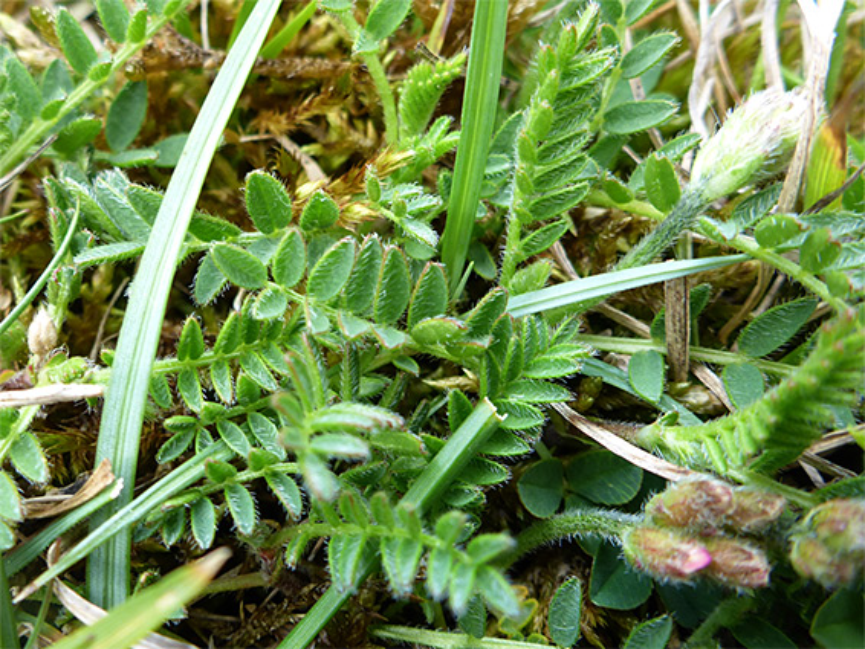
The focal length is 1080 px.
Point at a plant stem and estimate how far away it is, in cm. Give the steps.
Location: (694, 353)
Edge pixels: (579, 338), (795, 368)
Size in the image = sqrt((795 - 579)^2 + (368 - 338)^2) = 218 px
Actual size: about 2.3 cm
Depth = focal length * actual size / size in the image = 1080 * 2.3 / 218 = 11.4 cm
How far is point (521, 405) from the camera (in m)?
0.10
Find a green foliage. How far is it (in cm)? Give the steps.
Location: (555, 142)
Edge pixels: (509, 286), (589, 11)
Size in the image = sqrt((589 - 509)^2 + (286 - 11)^2) = 286 px
Actual size: about 2.7 cm
Depth = focal length * actual size / size in the image = 1080 * 2.7 / 286 = 10.2 cm
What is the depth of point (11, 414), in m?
0.10
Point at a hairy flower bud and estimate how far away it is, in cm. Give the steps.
Location: (749, 144)
Edge pixels: (699, 191), (803, 95)
Size in the image = sqrt((803 - 699)^2 + (191 - 95)^2) = 142 px
Actual size: about 1.4 cm
Depth = focal length * actual size / size in the image = 1080 * 1.4 / 142 = 10.6 cm
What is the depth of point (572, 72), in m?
0.10
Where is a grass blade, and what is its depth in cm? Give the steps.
Location: (612, 283)
Edge pixels: (508, 307), (746, 255)
Size in the image = sqrt((746 - 508)^2 + (307 - 255)^2) = 244 px
Actual size: about 2.4 cm
Depth = focal length * actual size / size in the image = 1080 * 2.4 / 244 = 10.6 cm
